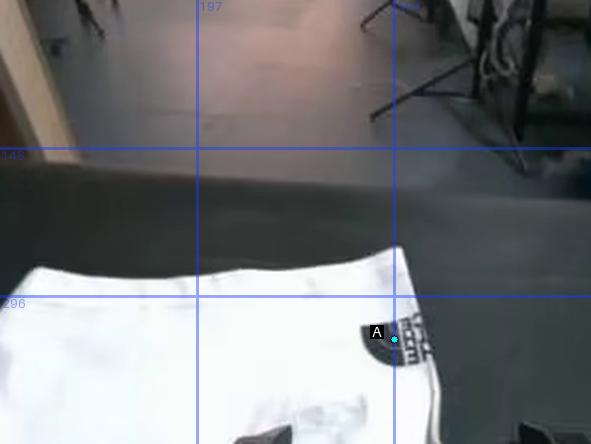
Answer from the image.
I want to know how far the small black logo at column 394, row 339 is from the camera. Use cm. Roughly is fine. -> 26 cm.
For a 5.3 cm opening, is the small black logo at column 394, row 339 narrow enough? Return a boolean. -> true
